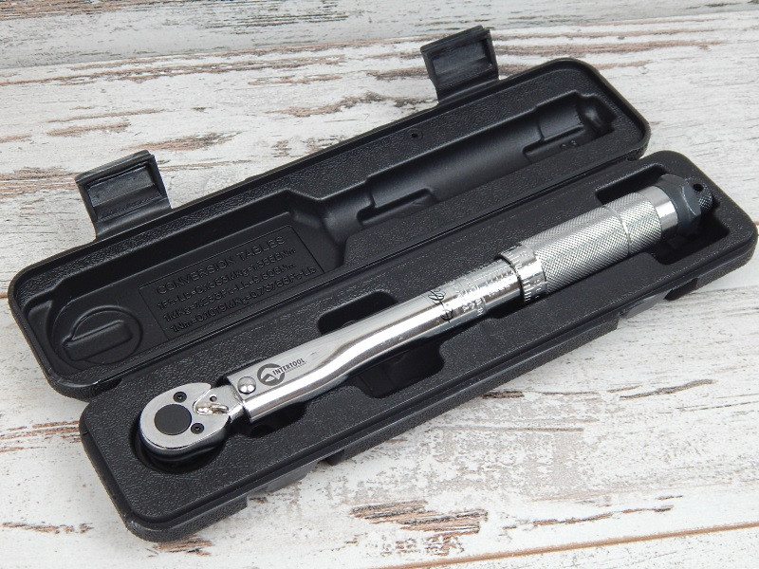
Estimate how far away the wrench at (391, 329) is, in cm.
58.5
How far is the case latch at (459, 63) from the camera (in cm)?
66.6
